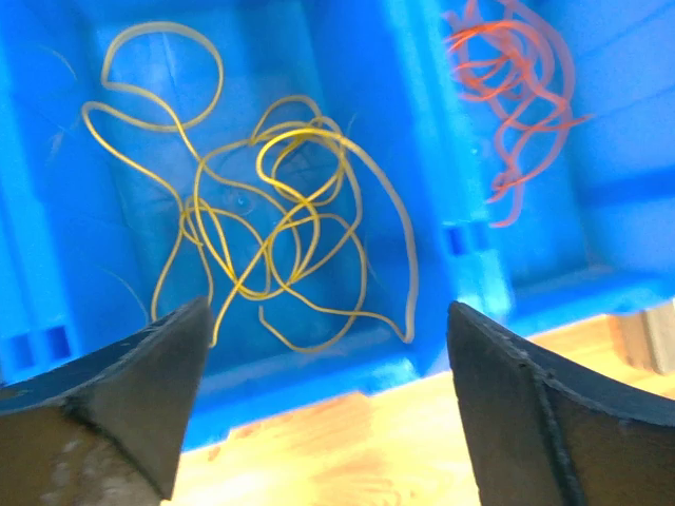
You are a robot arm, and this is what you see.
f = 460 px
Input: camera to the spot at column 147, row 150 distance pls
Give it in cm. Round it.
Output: about 25 centimetres
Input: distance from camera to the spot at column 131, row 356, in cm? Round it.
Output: about 9 centimetres
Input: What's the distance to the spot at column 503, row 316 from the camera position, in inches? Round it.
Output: about 7 inches
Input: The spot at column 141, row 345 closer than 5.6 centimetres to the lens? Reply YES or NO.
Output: NO
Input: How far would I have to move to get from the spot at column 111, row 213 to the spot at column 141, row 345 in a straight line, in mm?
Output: about 148 millimetres
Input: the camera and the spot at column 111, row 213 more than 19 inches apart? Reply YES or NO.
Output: NO
